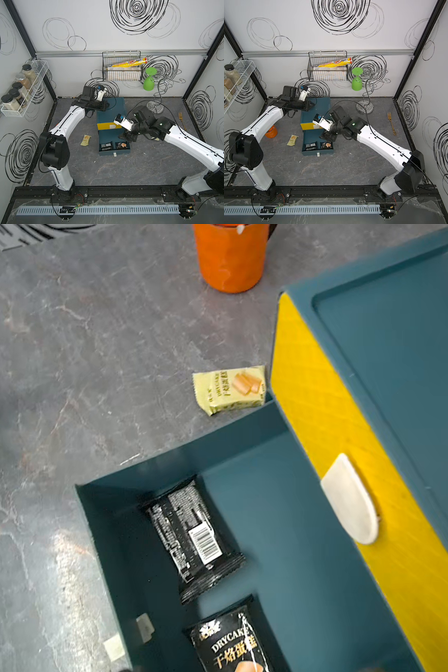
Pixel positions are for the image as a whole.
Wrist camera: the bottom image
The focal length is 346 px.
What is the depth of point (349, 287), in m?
0.158
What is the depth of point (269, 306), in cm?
43.9
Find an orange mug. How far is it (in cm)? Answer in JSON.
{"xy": [230, 234], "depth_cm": 36.7}
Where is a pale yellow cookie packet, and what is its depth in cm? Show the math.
Position in the image: (230, 388)
Edges: (228, 370), (232, 409)
Apparent size = sqrt((232 - 228)^2 + (409 - 370)^2) = 39 px
Actual size ≈ 4.4 cm
Depth = focal length * actual size / apparent size = 346 * 4.4 / 39 = 39.0 cm
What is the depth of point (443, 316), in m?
0.156
